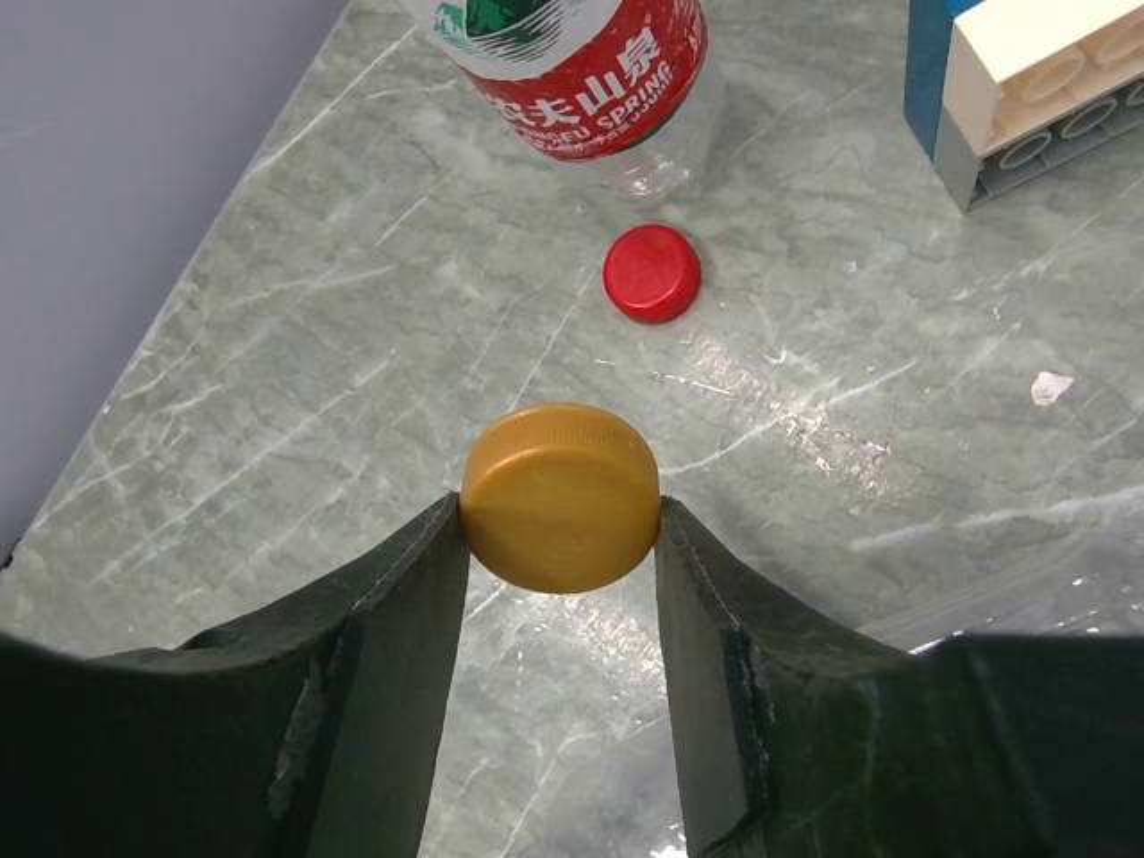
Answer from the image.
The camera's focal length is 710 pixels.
For a two-finger grasp, how wide is the cap seen at (562, 478)?
Answer:
0.039m.
Guess how far the cap seen at (562, 478) is from the lens.
Answer:
0.134m.
